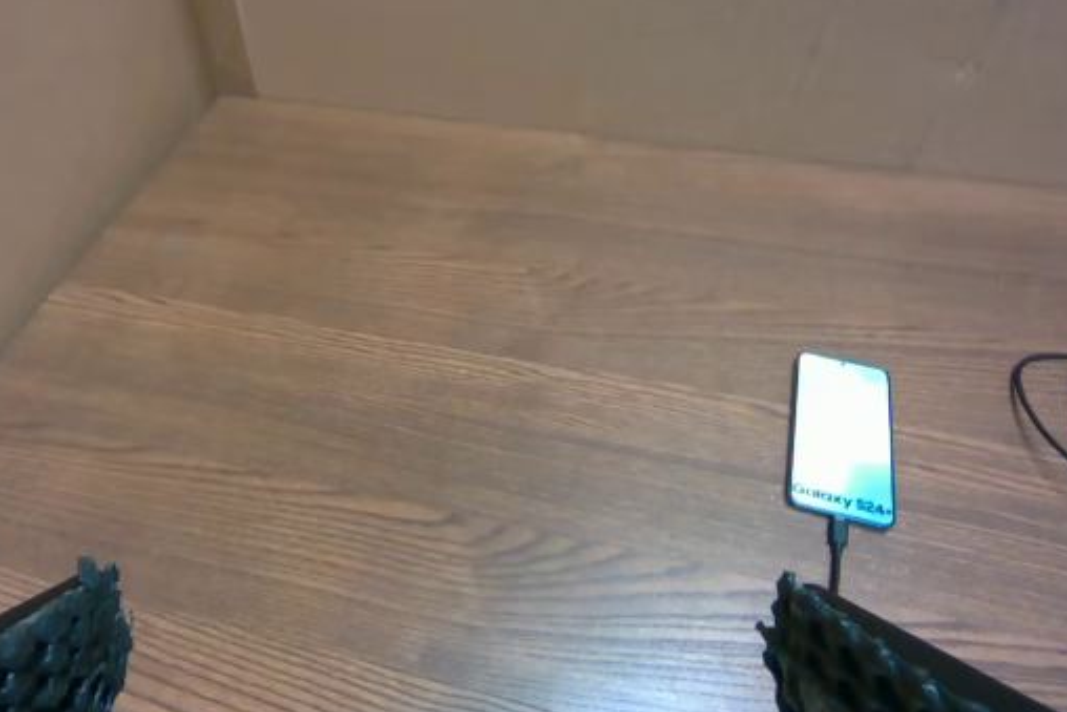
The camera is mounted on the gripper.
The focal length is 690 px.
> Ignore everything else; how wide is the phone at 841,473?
About 0.078 metres
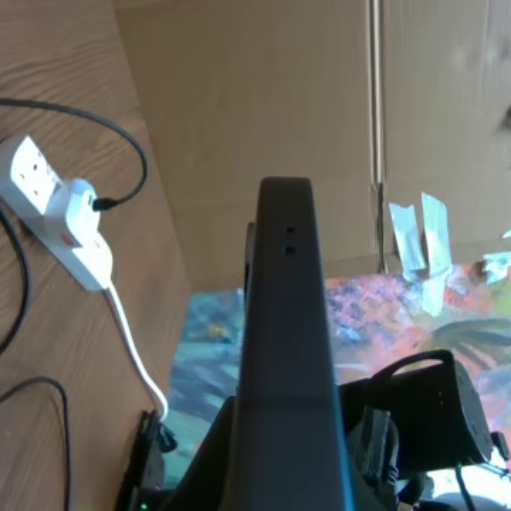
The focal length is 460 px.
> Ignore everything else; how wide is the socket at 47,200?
About 0.073 metres
